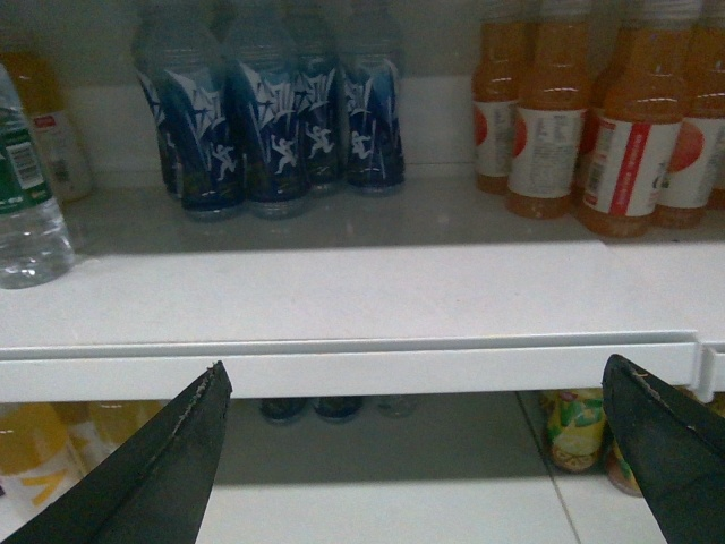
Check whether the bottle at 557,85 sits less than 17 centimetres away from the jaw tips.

nope

